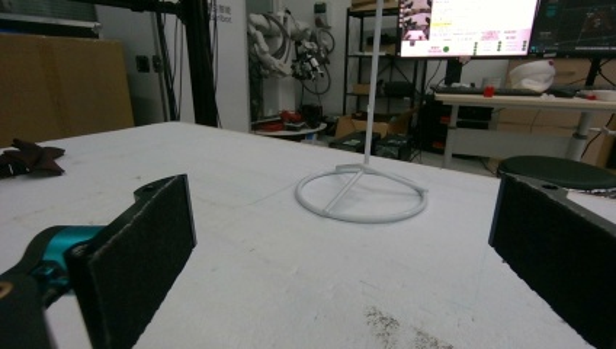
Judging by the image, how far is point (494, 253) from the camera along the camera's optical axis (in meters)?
0.23

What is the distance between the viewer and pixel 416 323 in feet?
0.56

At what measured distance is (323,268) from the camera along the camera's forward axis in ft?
0.71

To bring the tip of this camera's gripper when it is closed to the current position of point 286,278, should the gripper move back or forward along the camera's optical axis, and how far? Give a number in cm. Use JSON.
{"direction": "forward", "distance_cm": 9.5}

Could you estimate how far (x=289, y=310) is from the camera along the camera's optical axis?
18.1 centimetres

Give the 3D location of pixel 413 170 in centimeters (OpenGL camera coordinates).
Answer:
(13.6, 0.4, -40.9)

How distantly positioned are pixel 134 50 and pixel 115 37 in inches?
7.57

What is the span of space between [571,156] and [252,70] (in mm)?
2524

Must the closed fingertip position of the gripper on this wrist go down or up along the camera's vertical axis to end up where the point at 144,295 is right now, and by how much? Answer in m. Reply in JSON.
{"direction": "down", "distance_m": 0.021}

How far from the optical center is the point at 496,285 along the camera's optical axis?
0.661ft

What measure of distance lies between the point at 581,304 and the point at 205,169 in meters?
0.40

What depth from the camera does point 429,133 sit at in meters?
2.89

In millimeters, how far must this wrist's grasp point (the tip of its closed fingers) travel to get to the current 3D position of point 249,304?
110

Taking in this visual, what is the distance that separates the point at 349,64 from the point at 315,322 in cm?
360.7

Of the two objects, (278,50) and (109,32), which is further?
(278,50)

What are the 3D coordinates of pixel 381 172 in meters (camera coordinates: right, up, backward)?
(0.087, 0.002, -0.375)

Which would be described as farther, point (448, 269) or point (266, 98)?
point (266, 98)

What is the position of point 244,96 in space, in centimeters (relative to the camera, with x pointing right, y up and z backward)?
(-54.0, 65.7, -269.1)

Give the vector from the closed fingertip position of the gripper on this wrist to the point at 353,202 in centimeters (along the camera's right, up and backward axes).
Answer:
(3.7, -2.3, -20.5)

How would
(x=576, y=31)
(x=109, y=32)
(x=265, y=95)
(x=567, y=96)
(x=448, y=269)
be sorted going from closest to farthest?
(x=448, y=269) < (x=567, y=96) < (x=576, y=31) < (x=109, y=32) < (x=265, y=95)

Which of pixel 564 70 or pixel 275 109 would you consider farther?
pixel 275 109

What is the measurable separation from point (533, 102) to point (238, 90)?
2.07 metres

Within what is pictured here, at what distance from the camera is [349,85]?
11.739ft

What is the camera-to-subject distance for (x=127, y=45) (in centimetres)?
220.1

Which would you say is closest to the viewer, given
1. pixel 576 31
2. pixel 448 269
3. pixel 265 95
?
pixel 448 269

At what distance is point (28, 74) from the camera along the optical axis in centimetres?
152.3

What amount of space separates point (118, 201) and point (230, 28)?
2449 mm
